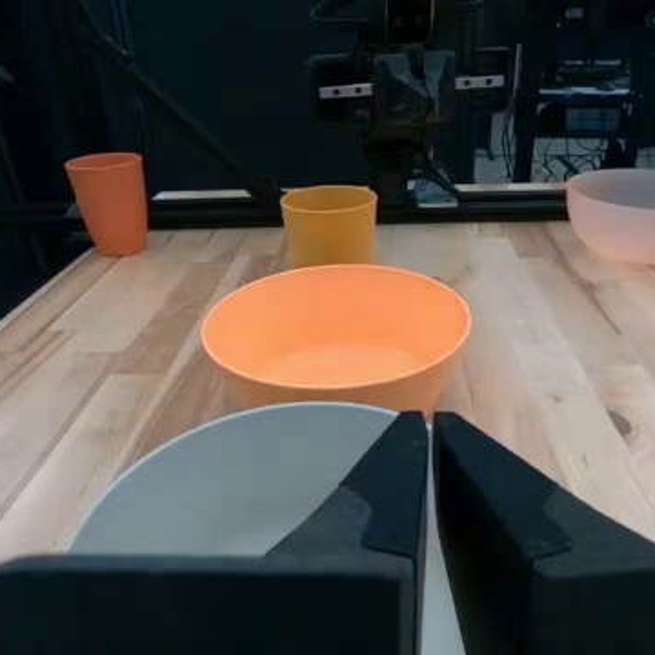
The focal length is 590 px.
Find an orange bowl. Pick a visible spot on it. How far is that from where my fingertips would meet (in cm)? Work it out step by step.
Where the fingertips would meet: pixel (429, 433), depth ≈ 10.9 cm
Orange bowl: pixel (344, 333), depth ≈ 45.3 cm
Ahead = object depth − fingertip depth = 45.3 − 10.9 = 34.4 cm
Right of the fingertips ≈ -3.1 cm
Down from the fingertips ≈ -1.8 cm
Distance = √(ahead² + right² + down²) = √(34.4² + (-3.1)² + (-1.8)²) = 34.6 cm
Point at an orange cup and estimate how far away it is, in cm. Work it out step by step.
Location: (106, 175)
Opposite edges: (102, 153), (116, 256)
Span in the image = √((116 − 102)² + (256 − 153)²) = 104 px
Actual span ≈ 12.0 cm
Distance from the camera = focal length × actual span / span in the image = 590 × 12.0 / 104 = 68.1 cm
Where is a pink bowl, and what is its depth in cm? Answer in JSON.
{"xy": [652, 217], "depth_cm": 56.7}
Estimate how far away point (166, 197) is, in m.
0.850
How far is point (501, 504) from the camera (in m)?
0.070
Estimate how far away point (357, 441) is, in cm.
28.4
